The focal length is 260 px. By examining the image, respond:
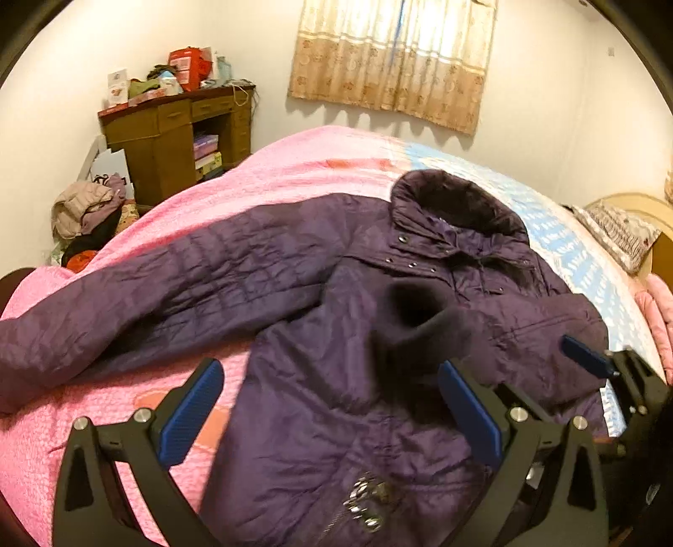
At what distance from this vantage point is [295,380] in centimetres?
16.1

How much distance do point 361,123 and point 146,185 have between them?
146.3 centimetres

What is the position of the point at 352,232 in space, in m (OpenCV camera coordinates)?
(0.026, -0.059, 0.272)

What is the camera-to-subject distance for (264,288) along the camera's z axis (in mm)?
198

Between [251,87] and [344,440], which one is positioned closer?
[344,440]

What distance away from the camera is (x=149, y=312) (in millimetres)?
153

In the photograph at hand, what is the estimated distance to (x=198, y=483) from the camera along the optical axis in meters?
0.11

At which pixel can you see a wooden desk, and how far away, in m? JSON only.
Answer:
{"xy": [168, 143], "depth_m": 0.945}

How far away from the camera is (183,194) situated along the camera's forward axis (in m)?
0.33

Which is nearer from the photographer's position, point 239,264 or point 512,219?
point 239,264

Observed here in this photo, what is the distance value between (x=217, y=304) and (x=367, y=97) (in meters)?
1.81

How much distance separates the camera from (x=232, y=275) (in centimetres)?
20.2

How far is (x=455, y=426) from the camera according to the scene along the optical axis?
143mm

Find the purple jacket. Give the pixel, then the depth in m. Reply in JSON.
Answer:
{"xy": [345, 337], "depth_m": 0.185}

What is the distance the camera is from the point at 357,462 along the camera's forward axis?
0.13 meters

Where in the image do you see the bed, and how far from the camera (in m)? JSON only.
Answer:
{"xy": [295, 177], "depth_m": 0.398}

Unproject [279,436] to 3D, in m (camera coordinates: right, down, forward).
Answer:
(-0.029, 0.089, 0.132)

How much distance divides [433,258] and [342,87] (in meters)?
1.73

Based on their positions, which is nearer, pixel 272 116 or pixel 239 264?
pixel 239 264

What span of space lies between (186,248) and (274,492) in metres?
0.20
